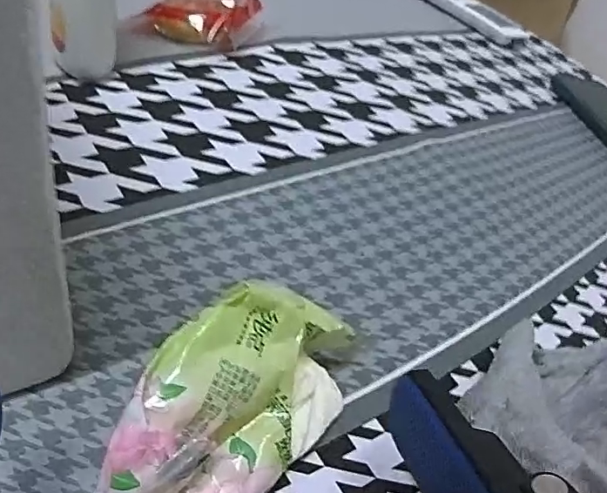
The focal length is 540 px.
(1) Estimate the distance between the camera and the spot at (x=407, y=287).
Solution: 215 mm
(2) What's the range from the camera to the tissue pack at (x=225, y=422)?
Solution: 130 mm
(3) Need depth of the spot at (x=327, y=82) from the camera.
Solution: 325 mm
